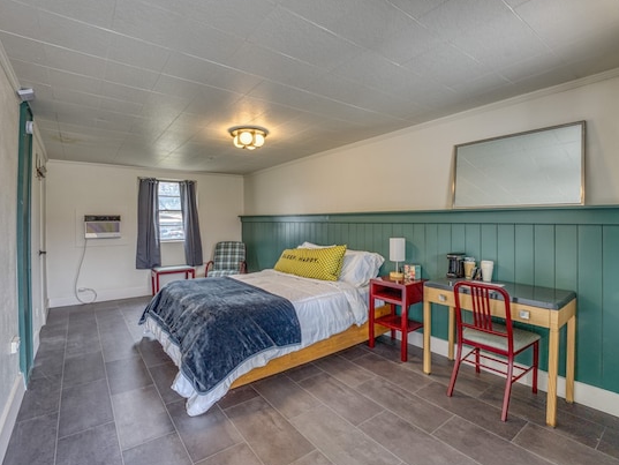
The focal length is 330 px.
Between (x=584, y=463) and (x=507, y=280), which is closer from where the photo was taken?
(x=584, y=463)

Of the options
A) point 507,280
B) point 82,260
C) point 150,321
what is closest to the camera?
point 507,280

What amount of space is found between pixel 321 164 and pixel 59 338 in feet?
12.7

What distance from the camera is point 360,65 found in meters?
2.14

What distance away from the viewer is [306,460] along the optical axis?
1852 mm

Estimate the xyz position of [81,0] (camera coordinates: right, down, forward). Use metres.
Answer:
(-1.04, -1.06, 1.42)

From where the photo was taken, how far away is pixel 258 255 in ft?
19.9

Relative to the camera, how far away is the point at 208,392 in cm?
224

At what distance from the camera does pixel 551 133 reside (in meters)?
2.61

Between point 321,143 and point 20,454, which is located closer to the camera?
point 20,454

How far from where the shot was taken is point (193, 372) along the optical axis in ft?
7.40

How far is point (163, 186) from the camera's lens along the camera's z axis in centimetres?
582

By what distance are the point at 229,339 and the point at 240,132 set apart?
2.09 m

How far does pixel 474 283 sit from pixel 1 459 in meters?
3.11

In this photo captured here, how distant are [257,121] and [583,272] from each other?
116 inches

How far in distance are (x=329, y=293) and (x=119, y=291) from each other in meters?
4.08

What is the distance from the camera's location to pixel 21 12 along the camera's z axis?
1484 millimetres

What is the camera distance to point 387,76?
233cm

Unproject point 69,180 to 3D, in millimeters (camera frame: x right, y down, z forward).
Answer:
(-3766, -816, 4924)

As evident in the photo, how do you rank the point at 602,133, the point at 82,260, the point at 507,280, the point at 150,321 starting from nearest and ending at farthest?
the point at 602,133, the point at 507,280, the point at 150,321, the point at 82,260

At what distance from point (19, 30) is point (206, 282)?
2.58 meters

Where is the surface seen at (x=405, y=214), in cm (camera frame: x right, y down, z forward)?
(101, -20, 356)

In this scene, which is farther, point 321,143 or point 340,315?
point 321,143
